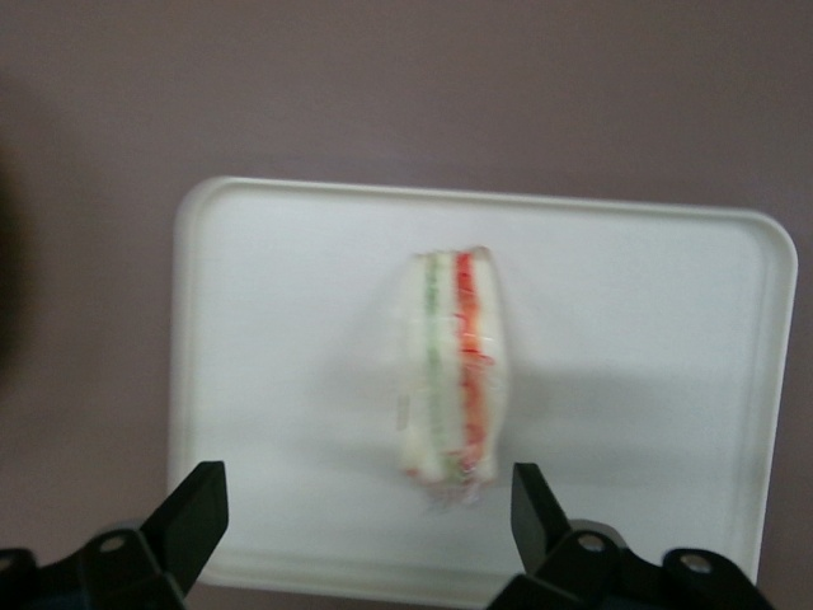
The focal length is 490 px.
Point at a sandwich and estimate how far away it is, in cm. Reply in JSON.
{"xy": [451, 374], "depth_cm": 29.2}
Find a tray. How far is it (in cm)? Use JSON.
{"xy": [294, 319], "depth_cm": 31.5}
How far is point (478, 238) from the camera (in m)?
0.307
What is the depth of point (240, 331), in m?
0.317
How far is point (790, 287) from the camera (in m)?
0.300
